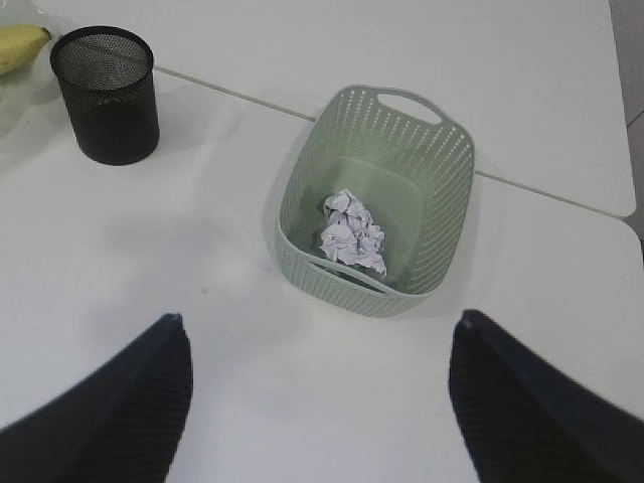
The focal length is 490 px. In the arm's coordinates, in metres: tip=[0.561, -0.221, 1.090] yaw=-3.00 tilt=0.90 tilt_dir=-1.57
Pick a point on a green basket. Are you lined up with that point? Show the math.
Green basket: at (408, 166)
Spot straight below the gripper: (245, 426)
Offset right in the picture ~ 0.164 m
Offset up in the picture ~ 0.264 m
Picture right, in the arm's axes = (cos(yaw), sin(yaw)) = (cos(-3.00), sin(-3.00)) = (-0.990, -0.141)
Picture up, in the arm's axes = (-sin(yaw), cos(yaw)) = (0.141, -0.990)
Move = offset right * picture right + offset up * picture up = 0.164 * (-0.990, -0.141) + 0.264 * (0.141, -0.990) = (-0.125, -0.284) m
New position = tip + move = (0.561, -0.221) + (-0.125, -0.284) = (0.436, -0.505) m
Distance to move = sqrt((-0.125)**2 + (-0.284)**2) = 0.310 m
Lined up (within 0.02 m)? 0.310 >= 0.02, so no
